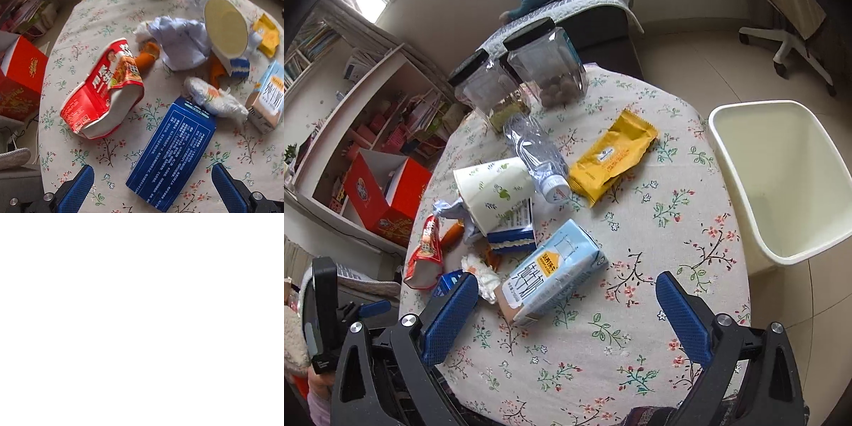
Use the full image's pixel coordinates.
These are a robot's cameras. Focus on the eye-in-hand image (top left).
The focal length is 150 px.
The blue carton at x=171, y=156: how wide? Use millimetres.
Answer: 56 mm.
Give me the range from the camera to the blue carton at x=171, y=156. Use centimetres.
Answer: 14.7 cm.
